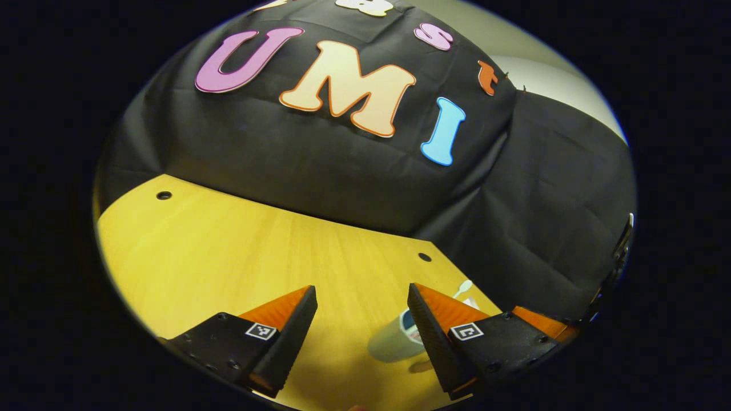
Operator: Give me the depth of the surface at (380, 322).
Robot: 26.9 centimetres.
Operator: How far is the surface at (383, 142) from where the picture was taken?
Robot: 52.5 centimetres.
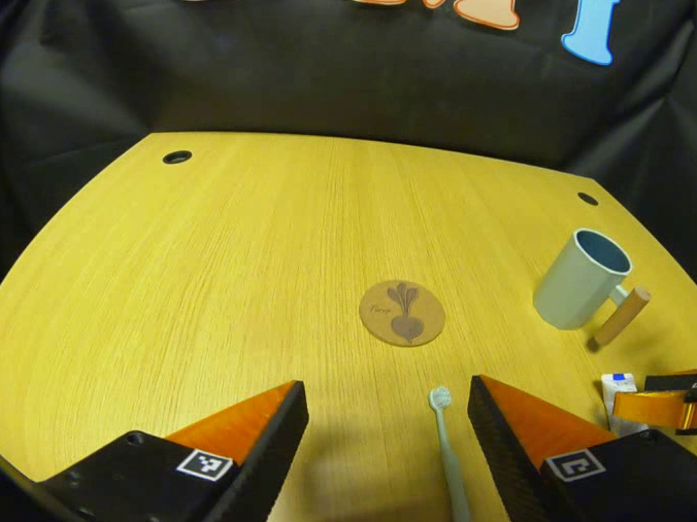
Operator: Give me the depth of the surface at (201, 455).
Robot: 7.4 centimetres.
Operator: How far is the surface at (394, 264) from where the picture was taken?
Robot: 36.3 centimetres.
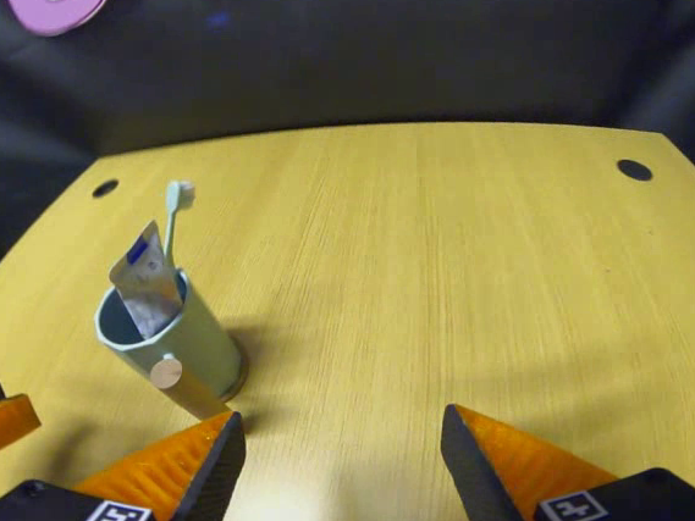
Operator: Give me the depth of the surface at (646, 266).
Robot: 29.9 centimetres.
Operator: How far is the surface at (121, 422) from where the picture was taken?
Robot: 25.9 centimetres.
